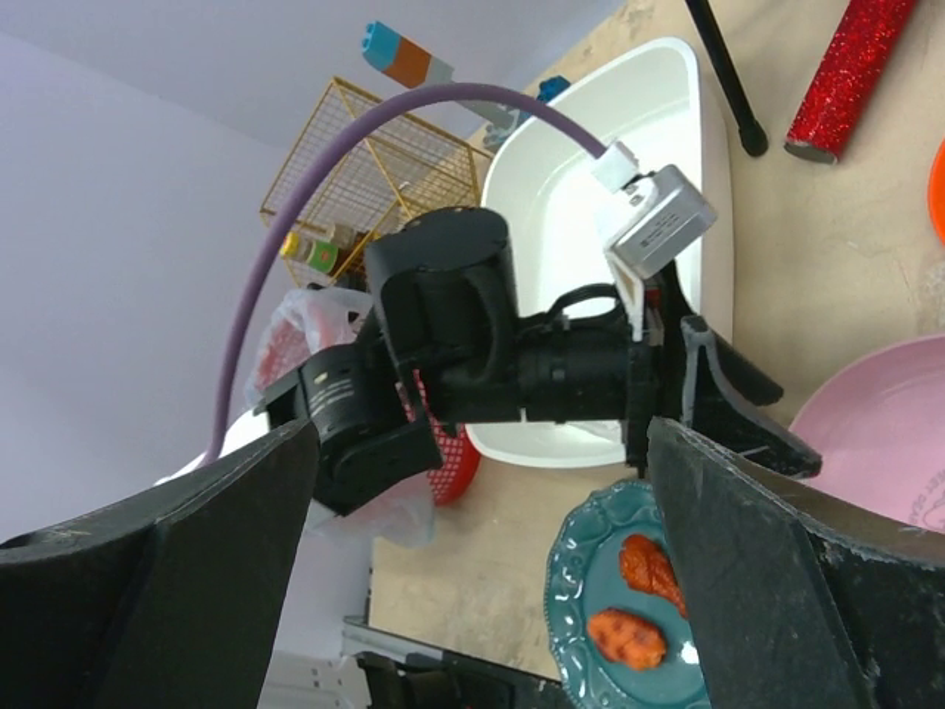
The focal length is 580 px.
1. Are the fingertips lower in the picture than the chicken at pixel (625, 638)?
no
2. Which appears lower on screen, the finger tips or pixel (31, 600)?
pixel (31, 600)
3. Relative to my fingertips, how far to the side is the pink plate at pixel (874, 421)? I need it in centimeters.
right by 25.0
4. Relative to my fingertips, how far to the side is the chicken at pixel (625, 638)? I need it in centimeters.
right by 11.0
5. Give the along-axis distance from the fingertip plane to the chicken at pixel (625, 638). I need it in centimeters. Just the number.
4.0
